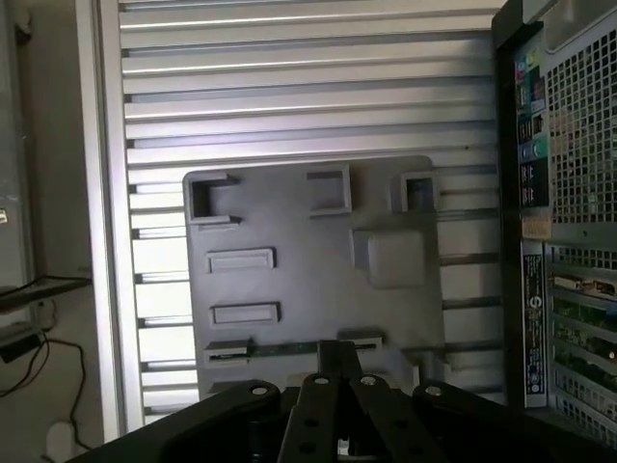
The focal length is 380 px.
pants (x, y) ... Not found
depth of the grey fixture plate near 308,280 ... 32.7 centimeters
